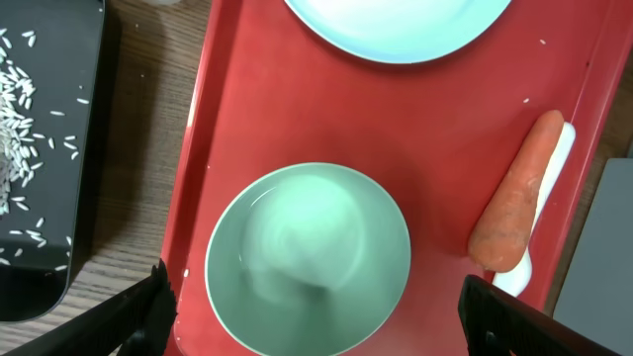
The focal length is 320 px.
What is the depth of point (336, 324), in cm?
21.1
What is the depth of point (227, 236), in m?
0.192
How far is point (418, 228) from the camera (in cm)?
24.7
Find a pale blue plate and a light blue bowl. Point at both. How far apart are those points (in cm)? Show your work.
Pale blue plate: pixel (392, 31), depth ~ 21.7 cm
Light blue bowl: pixel (307, 268), depth ~ 23.1 cm
Gap in the image plane ~ 17.5 cm
Depth gap = 23.1 - 21.7 = 1.4 cm
Total distance = sqrt(gap in the image plane**2 + depth gap**2) = sqrt(17.5**2 + 1.4**2) = 17.6 cm
